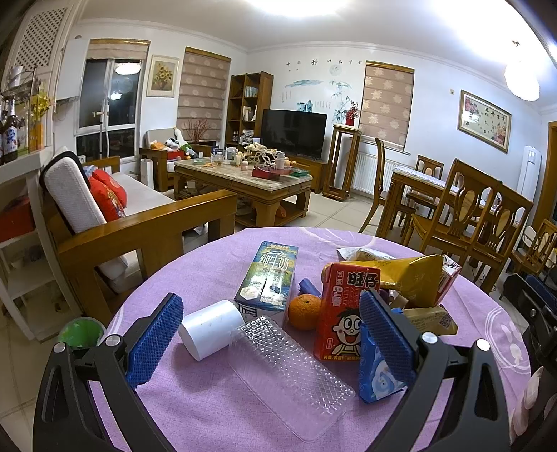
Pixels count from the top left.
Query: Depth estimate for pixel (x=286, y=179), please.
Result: 6.6ft
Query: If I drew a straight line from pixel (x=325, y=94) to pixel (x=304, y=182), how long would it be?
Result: 7.3ft
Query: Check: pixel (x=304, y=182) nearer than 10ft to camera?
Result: Yes
